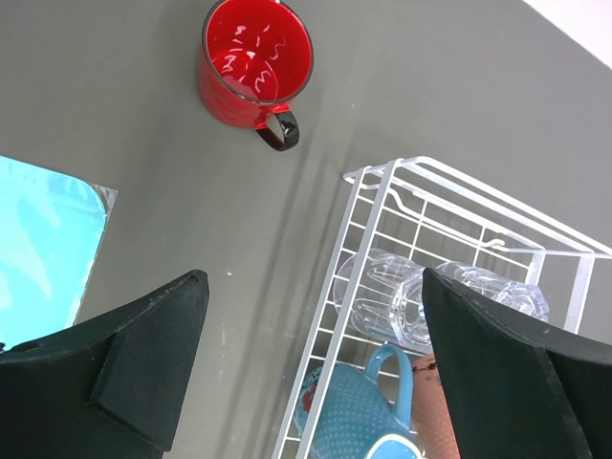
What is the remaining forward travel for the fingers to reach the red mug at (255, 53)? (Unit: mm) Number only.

279

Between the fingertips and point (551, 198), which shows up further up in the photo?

point (551, 198)

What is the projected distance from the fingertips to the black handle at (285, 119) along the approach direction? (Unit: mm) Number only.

183

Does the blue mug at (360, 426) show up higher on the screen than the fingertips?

no

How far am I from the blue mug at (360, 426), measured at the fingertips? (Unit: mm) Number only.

183

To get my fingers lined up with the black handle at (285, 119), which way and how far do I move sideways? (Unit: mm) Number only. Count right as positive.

-24

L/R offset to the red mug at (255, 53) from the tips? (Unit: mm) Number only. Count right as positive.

-57

